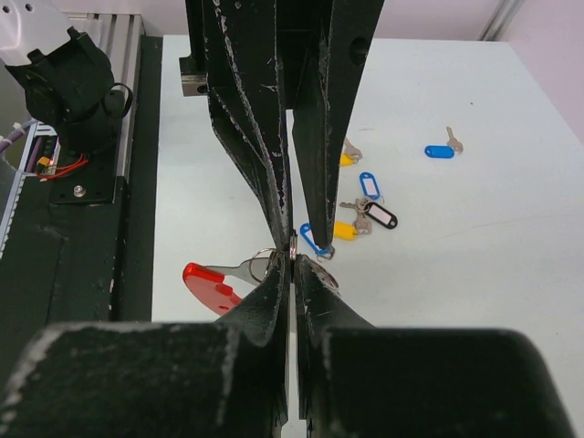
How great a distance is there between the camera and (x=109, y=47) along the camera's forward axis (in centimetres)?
58.8

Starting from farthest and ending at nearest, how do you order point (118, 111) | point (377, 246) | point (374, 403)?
point (118, 111) → point (377, 246) → point (374, 403)

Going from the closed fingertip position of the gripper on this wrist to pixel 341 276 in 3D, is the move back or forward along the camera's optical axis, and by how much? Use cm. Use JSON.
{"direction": "forward", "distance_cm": 28.0}

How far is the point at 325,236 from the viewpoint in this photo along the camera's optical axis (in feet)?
0.510

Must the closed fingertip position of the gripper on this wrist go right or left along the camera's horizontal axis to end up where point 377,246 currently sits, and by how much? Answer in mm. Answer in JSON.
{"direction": "right", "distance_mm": 105}

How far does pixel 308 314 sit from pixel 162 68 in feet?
1.992

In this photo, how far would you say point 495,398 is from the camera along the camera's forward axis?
0.030m

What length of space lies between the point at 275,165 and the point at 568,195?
589mm

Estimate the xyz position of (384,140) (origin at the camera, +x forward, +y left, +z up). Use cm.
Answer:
(55.6, -13.8, 12.7)

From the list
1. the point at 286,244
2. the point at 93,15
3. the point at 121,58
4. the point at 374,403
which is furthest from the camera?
the point at 93,15

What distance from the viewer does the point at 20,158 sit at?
1.504 ft

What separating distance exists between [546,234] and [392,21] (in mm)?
511

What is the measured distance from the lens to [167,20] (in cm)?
65.6

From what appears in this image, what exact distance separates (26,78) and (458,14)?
774 millimetres

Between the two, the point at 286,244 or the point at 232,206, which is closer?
the point at 286,244

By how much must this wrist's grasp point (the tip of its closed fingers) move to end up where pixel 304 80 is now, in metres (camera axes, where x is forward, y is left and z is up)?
(0.004, -0.005, 0.077)

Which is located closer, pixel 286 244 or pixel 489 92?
pixel 286 244

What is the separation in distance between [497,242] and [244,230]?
1.125 feet

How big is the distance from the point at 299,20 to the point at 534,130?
2.078ft

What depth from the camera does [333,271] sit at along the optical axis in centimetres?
43.2

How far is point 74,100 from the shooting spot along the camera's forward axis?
37.1cm

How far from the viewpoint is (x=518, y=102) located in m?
0.648

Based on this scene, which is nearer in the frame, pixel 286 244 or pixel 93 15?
pixel 286 244

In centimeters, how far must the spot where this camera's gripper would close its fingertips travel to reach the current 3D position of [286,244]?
0.8

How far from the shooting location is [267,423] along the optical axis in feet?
0.213

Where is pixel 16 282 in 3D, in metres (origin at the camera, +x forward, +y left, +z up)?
(0.375, 0.297, -0.065)

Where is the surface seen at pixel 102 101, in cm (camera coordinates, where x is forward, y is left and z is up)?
(44.8, 24.5, 15.2)
